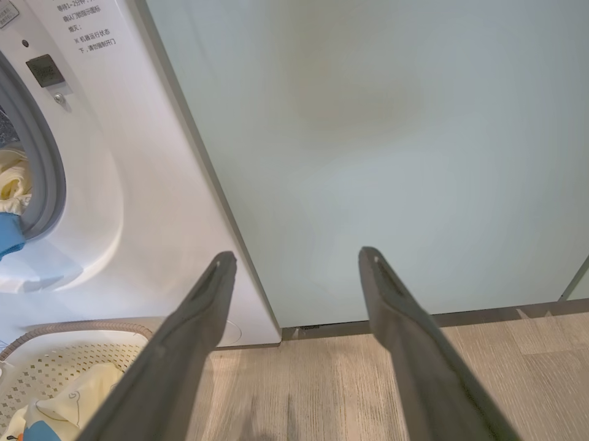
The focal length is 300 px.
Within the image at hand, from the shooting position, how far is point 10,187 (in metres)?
0.382

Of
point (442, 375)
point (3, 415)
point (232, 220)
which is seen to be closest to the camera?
point (442, 375)

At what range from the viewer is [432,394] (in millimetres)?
61

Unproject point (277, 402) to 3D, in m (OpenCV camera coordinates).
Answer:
(-0.028, 0.294, 0.476)

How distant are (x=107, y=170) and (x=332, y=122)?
232 mm

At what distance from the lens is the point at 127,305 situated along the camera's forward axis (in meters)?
0.442

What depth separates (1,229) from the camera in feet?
1.123

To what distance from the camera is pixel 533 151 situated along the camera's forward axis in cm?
26.4

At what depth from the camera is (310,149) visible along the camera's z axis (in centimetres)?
26.6

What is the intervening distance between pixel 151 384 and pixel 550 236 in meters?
0.431

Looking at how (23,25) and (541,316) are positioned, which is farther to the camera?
(541,316)

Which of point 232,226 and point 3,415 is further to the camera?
point 3,415

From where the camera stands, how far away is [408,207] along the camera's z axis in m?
0.310

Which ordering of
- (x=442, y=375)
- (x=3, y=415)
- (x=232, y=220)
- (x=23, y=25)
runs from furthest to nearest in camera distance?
(x=3, y=415) → (x=232, y=220) → (x=23, y=25) → (x=442, y=375)

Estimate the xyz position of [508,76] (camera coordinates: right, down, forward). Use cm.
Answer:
(16.5, -11.1, 22.1)

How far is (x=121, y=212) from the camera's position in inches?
12.69

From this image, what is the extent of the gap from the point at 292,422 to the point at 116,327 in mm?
308

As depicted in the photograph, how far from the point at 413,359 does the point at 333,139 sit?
217 millimetres

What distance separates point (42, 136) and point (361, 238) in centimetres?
34.1

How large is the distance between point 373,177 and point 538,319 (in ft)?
1.520

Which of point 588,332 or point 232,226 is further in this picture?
point 588,332

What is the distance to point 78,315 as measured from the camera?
470 millimetres

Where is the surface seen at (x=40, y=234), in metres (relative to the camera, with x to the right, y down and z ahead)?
(-0.324, 0.018, 0.376)
